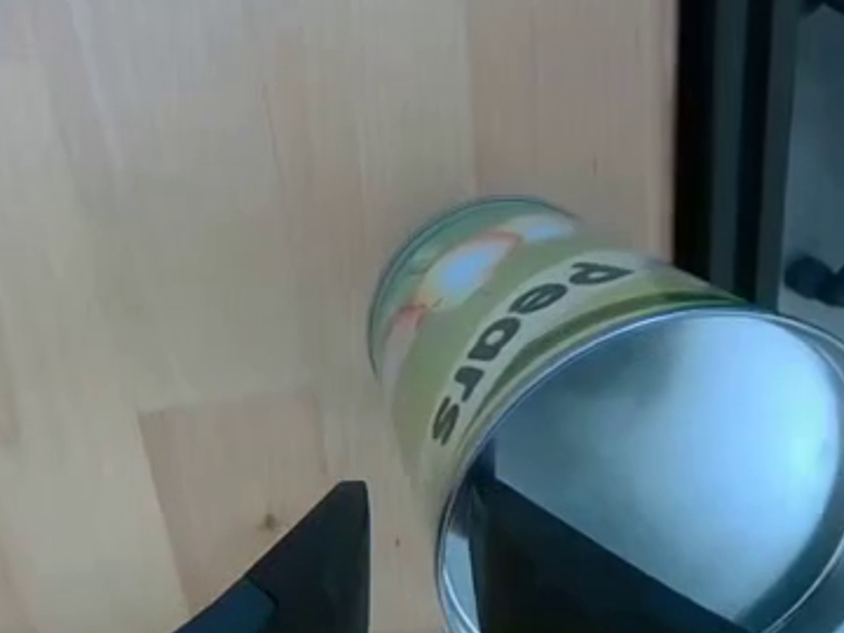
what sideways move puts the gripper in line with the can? right 4.0 cm
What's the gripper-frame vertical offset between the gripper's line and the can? up 1.1 cm
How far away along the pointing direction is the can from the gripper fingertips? 0.9 cm
